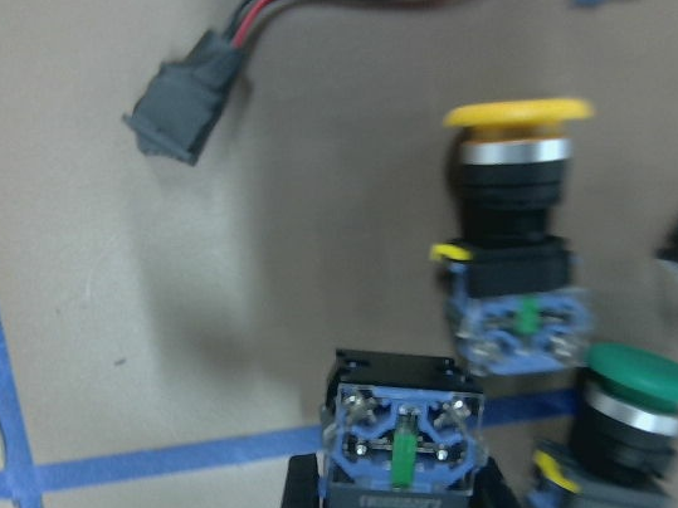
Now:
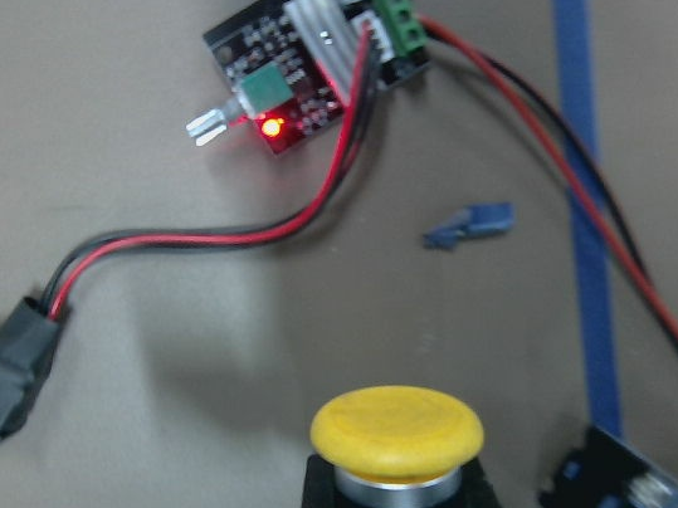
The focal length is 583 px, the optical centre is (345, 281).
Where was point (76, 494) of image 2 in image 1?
[241, 232]
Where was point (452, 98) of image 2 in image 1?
out of view
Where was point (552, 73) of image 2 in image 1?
out of view
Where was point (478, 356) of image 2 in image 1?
[613, 116]
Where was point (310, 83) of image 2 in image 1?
out of view
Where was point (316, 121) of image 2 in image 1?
out of view
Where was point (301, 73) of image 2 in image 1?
out of view
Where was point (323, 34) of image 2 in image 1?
out of view
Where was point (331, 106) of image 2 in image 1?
out of view
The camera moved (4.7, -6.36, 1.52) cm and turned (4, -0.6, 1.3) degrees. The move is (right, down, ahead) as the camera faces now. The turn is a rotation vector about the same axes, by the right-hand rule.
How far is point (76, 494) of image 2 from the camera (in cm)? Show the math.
In image 1: (241, 232)
Lens distortion: small
Corrected for the turn = (241, 232) rotated by (-4, 0.6, -1.3) degrees = (247, 275)
Shift in y = 275 - 494 = -219 px
Pixels from centre = 275 - 281 = -6 px
Depth = (focal length * move down - pixels from centre * move ahead) / shift = (583 * (-6.36) - (-6) * 1.52) / (-219) = (-3707.88 - (-9.12)) / (-219) = -3698.76 / (-219) = 16.9 cm
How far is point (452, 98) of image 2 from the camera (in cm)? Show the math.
In image 1: out of view, so can't triangulate
Estimated depth: about 16.3 cm
